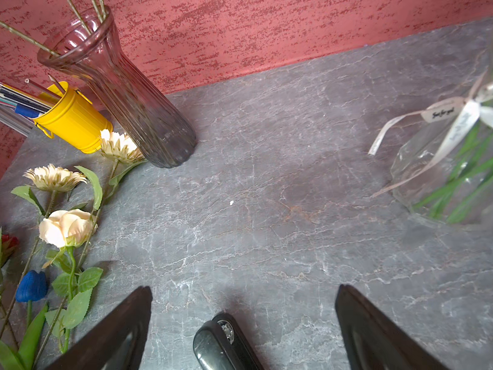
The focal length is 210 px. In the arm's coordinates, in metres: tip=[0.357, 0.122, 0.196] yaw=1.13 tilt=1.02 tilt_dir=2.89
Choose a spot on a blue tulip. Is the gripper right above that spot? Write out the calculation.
Blue tulip: pixel (32, 290)
Going straight down, the gripper lands at: (287, 307)
Offset right in the picture ≈ -0.404 m
Offset up in the picture ≈ 0.019 m
Picture right, in the arm's axes = (cos(yaw), sin(yaw)) = (cos(1.13), sin(1.13)) = (0.427, 0.904)
Picture up, in the arm's axes = (-sin(yaw), cos(yaw)) = (-0.904, 0.427)
Move = offset right × picture right + offset up × picture up = -0.404 × (0.427, 0.904) + 0.019 × (-0.904, 0.427) = (-0.190, -0.357) m
Goal = tip + move = (0.357, 0.122) + (-0.190, -0.357) = (0.167, -0.235) m
Length of the move = √((-0.190)² + (-0.357)²) = 0.404 m
Lined up (within 0.02 m)? 0.404 ≥ 0.02, so no
